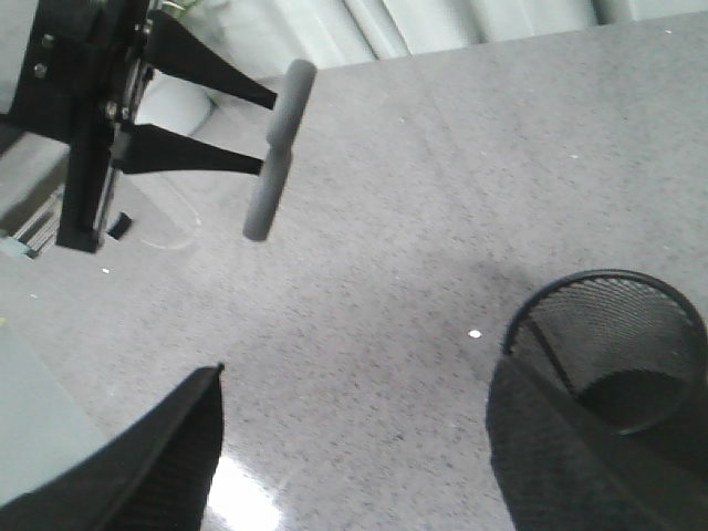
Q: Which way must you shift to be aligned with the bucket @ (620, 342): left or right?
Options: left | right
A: right
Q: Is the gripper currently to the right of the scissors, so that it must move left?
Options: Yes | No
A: Yes
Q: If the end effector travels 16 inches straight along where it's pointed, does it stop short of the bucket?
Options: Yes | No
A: No
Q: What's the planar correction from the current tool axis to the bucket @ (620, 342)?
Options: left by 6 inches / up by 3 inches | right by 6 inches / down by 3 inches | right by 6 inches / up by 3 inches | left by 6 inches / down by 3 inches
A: right by 6 inches / down by 3 inches
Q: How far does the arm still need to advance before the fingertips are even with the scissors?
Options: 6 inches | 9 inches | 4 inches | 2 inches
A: 6 inches
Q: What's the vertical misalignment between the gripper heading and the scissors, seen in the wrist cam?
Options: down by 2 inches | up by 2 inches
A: up by 2 inches
